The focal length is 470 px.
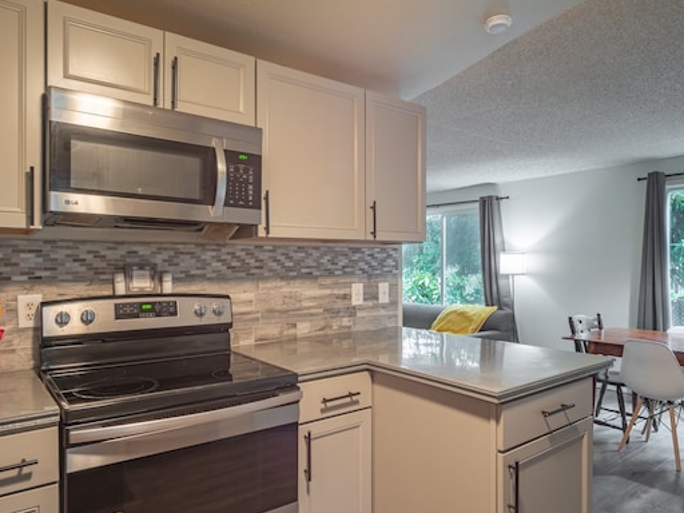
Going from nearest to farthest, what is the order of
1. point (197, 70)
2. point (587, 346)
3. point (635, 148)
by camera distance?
point (197, 70), point (587, 346), point (635, 148)

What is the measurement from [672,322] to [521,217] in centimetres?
196

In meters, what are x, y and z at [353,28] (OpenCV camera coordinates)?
(0.04, -0.87, 1.84)

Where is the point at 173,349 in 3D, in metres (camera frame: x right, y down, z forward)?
(-0.62, 0.34, 1.67)

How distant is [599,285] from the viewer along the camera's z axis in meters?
5.23

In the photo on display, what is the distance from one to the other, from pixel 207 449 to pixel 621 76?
2.84 meters

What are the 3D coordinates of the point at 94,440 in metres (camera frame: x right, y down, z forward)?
(-0.62, 0.46, 1.10)

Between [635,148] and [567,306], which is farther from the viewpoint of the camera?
[567,306]

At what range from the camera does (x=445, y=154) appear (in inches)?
181

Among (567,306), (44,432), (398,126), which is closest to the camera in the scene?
(44,432)

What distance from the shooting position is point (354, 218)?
2.09m

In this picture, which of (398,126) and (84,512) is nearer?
(84,512)

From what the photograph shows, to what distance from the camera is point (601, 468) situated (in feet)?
9.73

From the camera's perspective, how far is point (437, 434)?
154cm

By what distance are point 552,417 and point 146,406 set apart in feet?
4.18

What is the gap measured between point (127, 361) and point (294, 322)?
2.74ft

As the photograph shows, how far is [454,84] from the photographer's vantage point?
2.84 m

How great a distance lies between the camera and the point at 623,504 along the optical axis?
2.52 metres

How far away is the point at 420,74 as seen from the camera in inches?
89.6

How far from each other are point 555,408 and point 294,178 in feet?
4.16

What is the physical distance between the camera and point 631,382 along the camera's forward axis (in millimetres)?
3126

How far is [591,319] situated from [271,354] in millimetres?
3283
